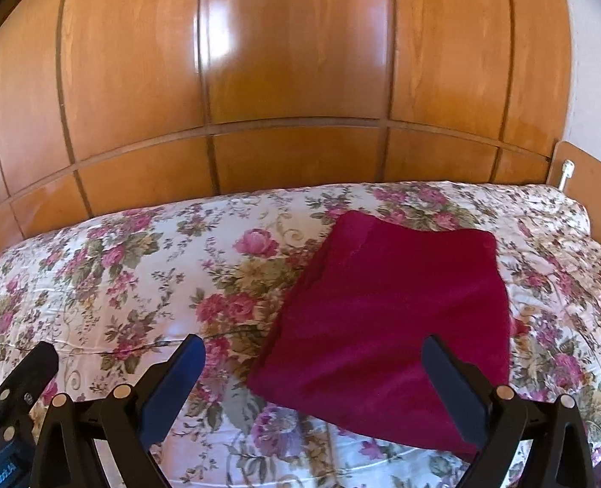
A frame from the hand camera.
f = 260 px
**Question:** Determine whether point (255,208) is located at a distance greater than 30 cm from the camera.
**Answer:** yes

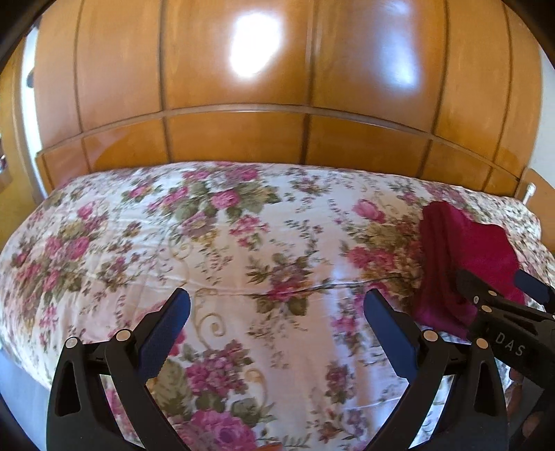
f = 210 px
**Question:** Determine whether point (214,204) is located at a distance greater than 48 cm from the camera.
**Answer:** no

